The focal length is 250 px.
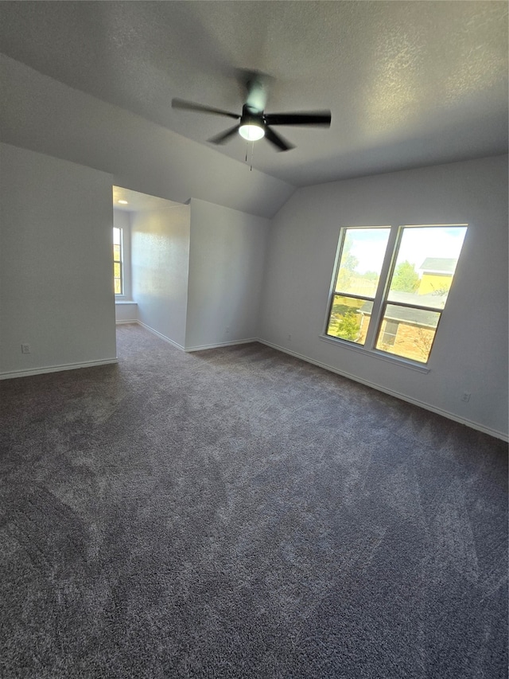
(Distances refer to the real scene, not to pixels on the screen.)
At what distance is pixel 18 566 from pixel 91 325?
2809mm

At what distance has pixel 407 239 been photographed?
11.0ft

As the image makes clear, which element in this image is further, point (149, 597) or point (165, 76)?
point (165, 76)

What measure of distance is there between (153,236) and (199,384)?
10.6ft

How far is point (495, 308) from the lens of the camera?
2.76 m

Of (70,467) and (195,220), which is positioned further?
(195,220)

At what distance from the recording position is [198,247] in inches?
161

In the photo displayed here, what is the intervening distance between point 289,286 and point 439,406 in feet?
9.56

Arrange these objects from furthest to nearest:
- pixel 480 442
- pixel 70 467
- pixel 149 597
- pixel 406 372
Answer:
pixel 406 372, pixel 480 442, pixel 70 467, pixel 149 597

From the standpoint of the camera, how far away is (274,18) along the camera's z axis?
1.46 m

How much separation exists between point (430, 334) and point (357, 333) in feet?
3.16

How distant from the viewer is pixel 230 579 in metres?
1.34

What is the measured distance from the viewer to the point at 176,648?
3.52ft

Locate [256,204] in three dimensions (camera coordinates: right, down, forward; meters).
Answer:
(0.03, -2.31, 4.37)

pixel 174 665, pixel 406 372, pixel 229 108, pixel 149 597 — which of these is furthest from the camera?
pixel 406 372

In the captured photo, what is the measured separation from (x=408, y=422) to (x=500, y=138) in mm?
2918

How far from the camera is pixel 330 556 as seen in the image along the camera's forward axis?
1.50 meters

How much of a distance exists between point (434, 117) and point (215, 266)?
321 cm

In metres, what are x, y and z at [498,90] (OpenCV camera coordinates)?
(1.70, -1.74, 1.78)

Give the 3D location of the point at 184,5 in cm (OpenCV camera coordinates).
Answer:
(-39, -186, 142)

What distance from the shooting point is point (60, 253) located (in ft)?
10.2

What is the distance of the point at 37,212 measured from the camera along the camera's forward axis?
287 cm

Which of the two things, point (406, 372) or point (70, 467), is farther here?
point (406, 372)
